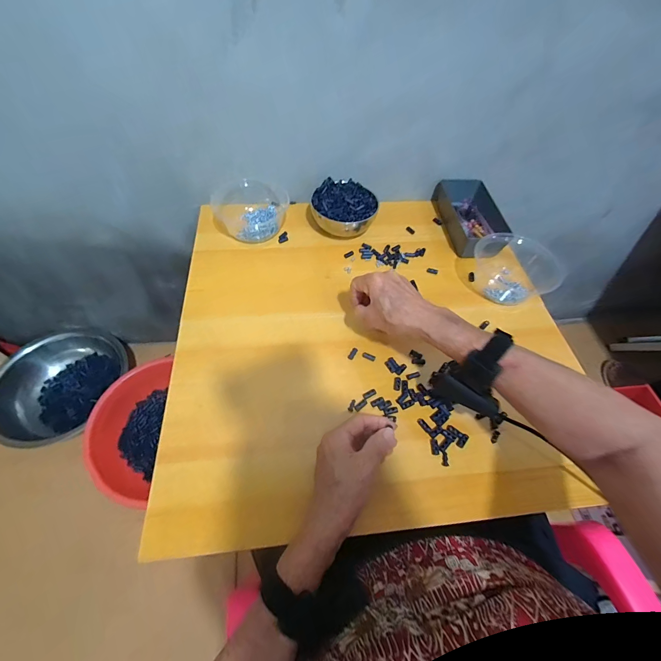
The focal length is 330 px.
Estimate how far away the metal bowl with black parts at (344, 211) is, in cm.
62.9
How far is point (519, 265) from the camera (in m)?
0.535
